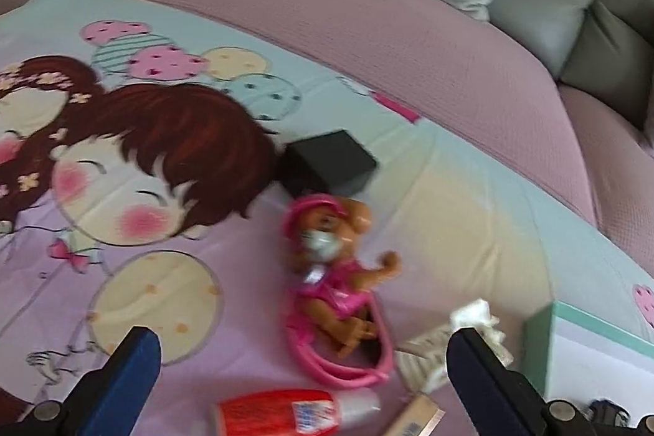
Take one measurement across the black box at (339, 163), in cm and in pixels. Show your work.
Physical span ≈ 6.4 cm
Edges: (277, 164), (378, 163)
Apparent span = √((378 − 277)² + (164 − 163)²) = 101 px
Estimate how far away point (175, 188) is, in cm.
21.3
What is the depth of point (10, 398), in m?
0.126
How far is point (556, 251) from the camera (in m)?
0.267
